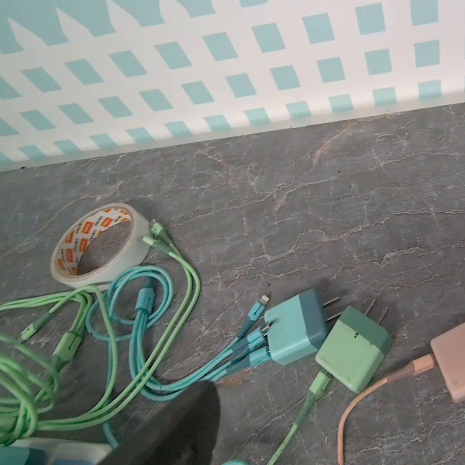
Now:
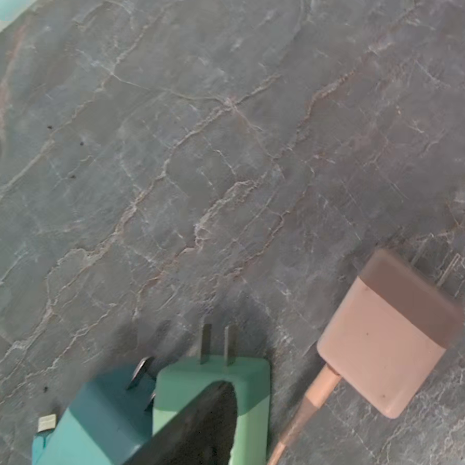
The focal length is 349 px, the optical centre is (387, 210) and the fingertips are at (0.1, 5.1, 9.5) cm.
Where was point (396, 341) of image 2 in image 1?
out of view
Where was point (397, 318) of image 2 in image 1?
out of view
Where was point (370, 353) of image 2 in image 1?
[459, 358]
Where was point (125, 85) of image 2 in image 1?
[384, 174]
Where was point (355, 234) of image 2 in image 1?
out of view
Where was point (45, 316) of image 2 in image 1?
[288, 251]
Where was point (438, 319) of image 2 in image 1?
out of view
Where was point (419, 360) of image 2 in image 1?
out of view
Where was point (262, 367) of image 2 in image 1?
[389, 340]
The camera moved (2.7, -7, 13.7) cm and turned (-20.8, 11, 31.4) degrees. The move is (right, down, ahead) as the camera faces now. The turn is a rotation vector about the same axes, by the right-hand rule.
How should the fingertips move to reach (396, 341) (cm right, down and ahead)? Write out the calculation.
Same point in image 1: out of view, so can't triangulate
Depth ≈ 12.8 cm
Right of the camera ≈ 0.3 cm
Down from the camera ≈ 4.5 cm
Offset = (right, down, depth) - fingertips = (0.3, 4.5, 12.8) - (0.1, 5.1, 9.5) = (0.2, -0.6, 3.3) cm
Between the fingers? no
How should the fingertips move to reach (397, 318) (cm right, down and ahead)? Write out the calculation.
Same point in image 1: out of view, so can't triangulate
Depth ≈ 12.9 cm
Right of the camera ≈ 0.4 cm
Down from the camera ≈ 3.7 cm
Offset = (right, down, depth) - fingertips = (0.4, 3.7, 12.9) - (0.1, 5.1, 9.5) = (0.3, -1.4, 3.4) cm
Between the fingers? no
